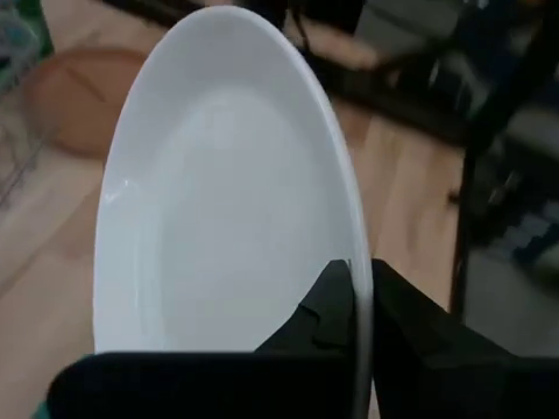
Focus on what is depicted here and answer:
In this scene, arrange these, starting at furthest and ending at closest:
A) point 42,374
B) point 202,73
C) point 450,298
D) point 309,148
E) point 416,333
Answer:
point 450,298
point 42,374
point 202,73
point 309,148
point 416,333

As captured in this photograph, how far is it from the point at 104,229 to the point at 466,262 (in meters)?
0.43

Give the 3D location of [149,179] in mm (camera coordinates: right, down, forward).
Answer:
(-65, -15, 196)

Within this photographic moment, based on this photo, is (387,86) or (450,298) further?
(387,86)

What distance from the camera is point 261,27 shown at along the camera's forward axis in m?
0.12

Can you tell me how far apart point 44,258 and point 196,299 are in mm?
278

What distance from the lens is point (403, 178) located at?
1.784ft

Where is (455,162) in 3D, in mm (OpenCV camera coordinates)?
(285, -76, 587)

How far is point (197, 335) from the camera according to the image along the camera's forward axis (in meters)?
0.17

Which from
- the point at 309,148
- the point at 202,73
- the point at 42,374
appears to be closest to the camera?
the point at 309,148

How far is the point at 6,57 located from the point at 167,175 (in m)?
0.40

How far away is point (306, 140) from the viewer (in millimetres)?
124

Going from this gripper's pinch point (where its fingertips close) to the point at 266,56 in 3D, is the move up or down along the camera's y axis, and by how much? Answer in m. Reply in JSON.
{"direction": "up", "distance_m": 0.071}

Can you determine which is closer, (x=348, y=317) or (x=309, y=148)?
(x=348, y=317)

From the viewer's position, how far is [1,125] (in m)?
0.46

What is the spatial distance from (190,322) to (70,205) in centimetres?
30.6

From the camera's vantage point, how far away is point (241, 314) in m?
0.15

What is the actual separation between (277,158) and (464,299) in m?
0.39

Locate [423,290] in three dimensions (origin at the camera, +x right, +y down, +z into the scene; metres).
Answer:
(0.172, 0.096, 0.435)

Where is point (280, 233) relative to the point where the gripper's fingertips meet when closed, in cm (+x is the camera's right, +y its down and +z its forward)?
(-1.9, -1.2, 2.8)

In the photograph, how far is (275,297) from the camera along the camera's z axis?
0.14 m

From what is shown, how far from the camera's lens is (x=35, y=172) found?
42.9 cm

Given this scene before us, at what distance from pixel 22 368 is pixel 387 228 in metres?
0.40

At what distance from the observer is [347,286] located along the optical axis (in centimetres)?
8.4

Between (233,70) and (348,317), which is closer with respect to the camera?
(348,317)

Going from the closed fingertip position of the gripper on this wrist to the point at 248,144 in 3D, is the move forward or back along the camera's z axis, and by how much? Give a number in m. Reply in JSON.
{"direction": "forward", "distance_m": 0.040}

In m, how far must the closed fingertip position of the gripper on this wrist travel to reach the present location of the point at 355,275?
0.02
